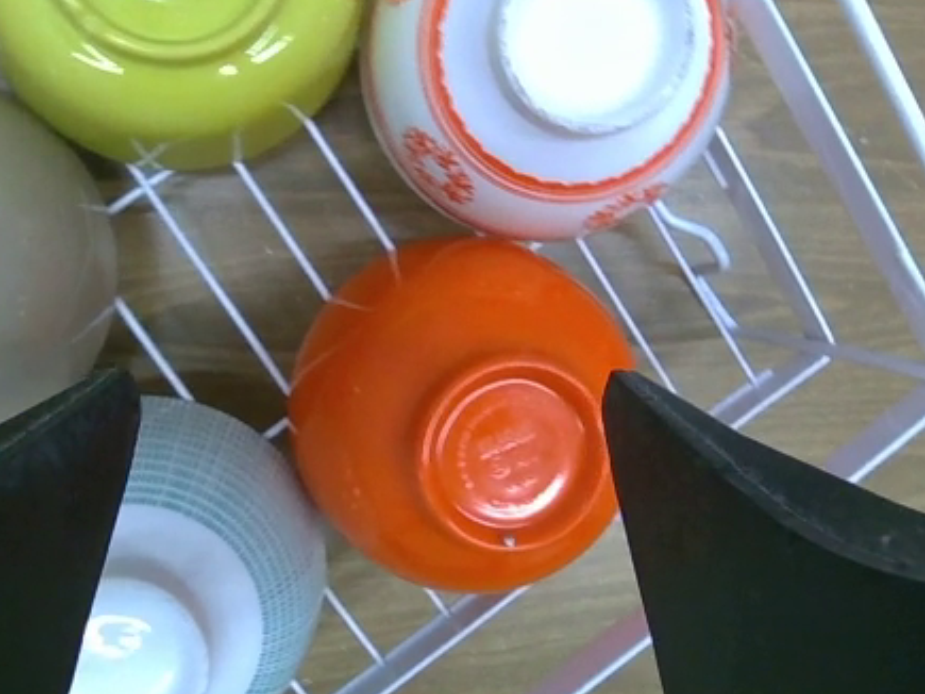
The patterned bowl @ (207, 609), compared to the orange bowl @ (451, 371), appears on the left side in the image.
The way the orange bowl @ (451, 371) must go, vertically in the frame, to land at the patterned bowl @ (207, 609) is down.
